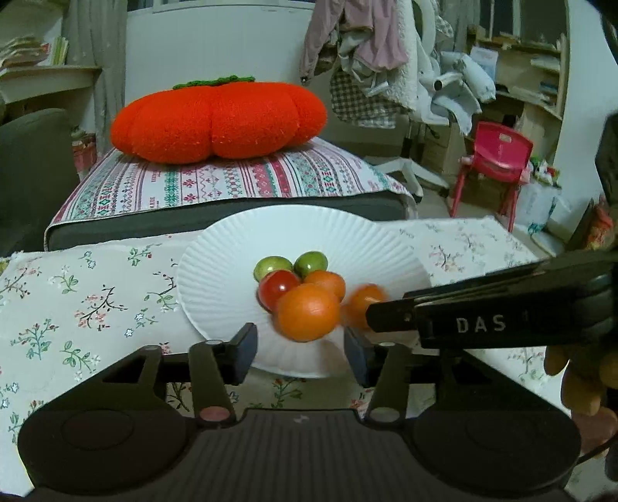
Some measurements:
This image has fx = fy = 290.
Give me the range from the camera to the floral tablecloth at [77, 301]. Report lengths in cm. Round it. About 22 centimetres from the camera.
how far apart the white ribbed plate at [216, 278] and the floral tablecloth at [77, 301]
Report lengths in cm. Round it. They're about 15 centimetres apart.
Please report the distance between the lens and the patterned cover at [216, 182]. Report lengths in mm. I'd say 363 millimetres.
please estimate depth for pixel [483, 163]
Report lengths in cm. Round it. Roughly 110 centimetres from the viewpoint.
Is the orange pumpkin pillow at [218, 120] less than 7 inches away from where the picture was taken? Nope.
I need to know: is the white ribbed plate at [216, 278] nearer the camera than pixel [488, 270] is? Yep.
